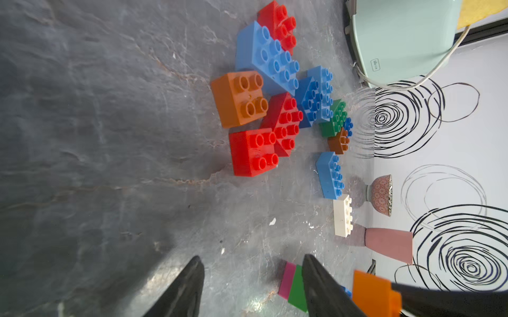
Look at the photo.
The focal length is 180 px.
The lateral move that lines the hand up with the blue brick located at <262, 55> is 0.8 cm right.
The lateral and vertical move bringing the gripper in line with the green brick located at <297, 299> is 4.4 cm right and 10.3 cm down.
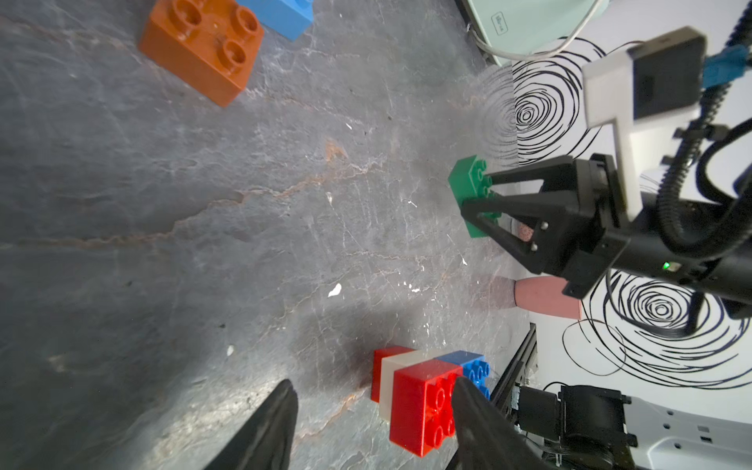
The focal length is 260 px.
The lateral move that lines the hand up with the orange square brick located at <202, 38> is 6.2 cm left.
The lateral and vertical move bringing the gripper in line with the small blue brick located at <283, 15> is 4.5 cm left and 12.2 cm up.
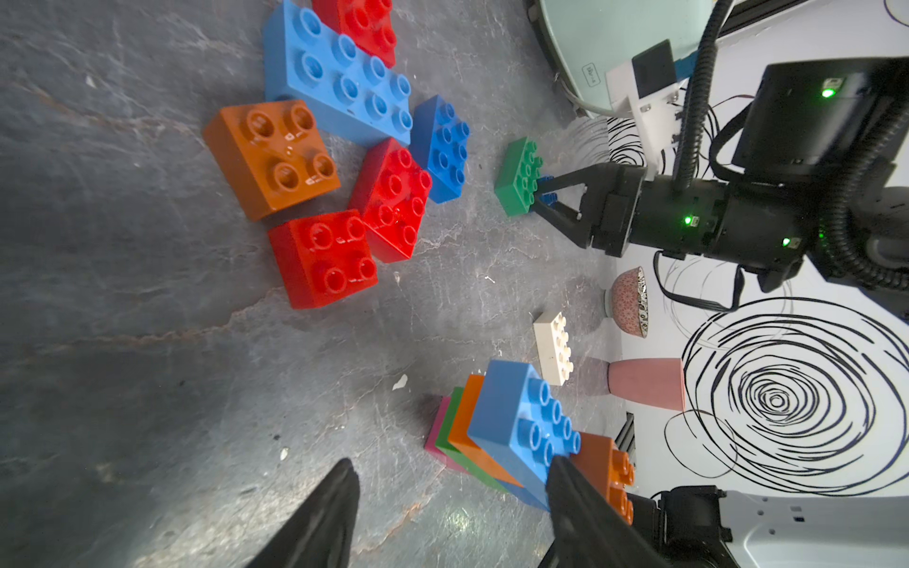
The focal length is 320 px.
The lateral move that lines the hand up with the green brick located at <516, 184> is 5.6 cm right.
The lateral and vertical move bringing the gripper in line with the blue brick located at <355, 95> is 4.0 cm left and 9.5 cm up.
